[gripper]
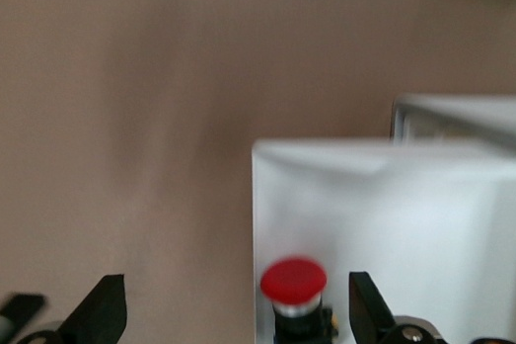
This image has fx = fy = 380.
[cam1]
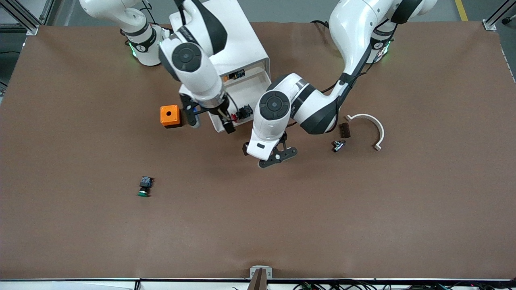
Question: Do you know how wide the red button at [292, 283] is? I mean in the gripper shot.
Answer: roughly 1.6 in

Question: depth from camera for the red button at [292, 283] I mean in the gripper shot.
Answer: roughly 8.8 in

